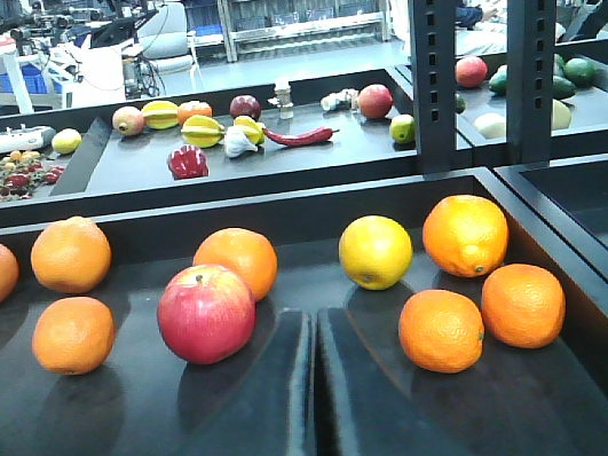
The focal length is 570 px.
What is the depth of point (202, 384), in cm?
54.3
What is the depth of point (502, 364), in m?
0.512
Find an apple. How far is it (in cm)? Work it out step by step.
Location: (205, 313)
Edge pixels: (161, 335), (250, 290)
Size in the image = √((250 - 161)² + (335 - 290)²) = 100 px
Actual size ≈ 9.3 cm
Distance = focal length × actual size / size in the image = 570 × 9.3 / 100 = 53.0 cm
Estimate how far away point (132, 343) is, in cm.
62.5
